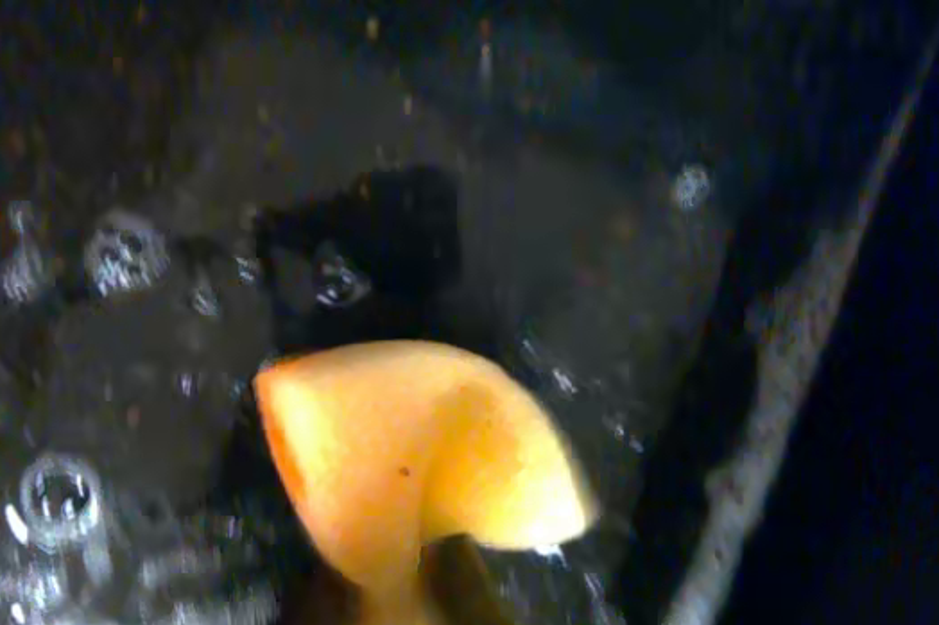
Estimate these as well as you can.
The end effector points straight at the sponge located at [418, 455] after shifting 0.003 m to the right and 0.018 m up.
